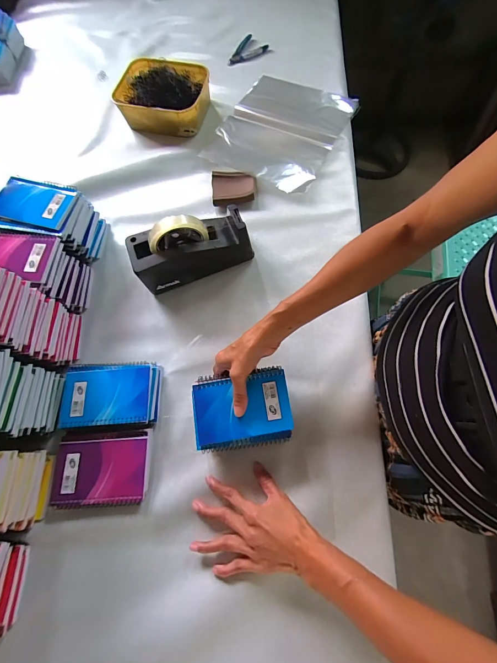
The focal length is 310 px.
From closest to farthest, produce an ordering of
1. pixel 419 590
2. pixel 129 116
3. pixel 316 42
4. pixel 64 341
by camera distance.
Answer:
pixel 64 341, pixel 129 116, pixel 316 42, pixel 419 590

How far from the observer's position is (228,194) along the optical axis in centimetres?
61.9

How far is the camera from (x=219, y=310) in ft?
1.864

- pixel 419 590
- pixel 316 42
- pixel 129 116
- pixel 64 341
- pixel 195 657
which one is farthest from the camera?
pixel 419 590

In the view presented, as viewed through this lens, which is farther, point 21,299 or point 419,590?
point 419,590

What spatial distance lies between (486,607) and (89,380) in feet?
4.675

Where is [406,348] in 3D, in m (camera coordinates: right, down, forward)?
(0.194, 0.019, 0.380)

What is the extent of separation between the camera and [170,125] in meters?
0.679

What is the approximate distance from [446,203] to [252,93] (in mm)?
683

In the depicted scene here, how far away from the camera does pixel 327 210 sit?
2.026 ft

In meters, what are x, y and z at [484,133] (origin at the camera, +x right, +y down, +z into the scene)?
(1.085, -0.915, 1.309)

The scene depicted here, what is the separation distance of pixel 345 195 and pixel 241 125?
0.304 m

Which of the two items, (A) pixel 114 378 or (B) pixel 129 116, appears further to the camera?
(B) pixel 129 116

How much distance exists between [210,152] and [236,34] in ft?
1.609

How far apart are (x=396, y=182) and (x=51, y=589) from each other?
1857mm

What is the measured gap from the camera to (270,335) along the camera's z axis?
0.418m

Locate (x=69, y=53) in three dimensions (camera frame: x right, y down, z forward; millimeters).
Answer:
(-525, -818, 861)

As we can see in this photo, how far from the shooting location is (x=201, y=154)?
0.659 meters

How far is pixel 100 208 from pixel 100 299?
0.210 m

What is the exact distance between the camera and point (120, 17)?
86.9cm

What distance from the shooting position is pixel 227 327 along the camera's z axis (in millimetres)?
552

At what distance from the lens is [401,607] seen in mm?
321

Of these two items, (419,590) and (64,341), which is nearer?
(64,341)
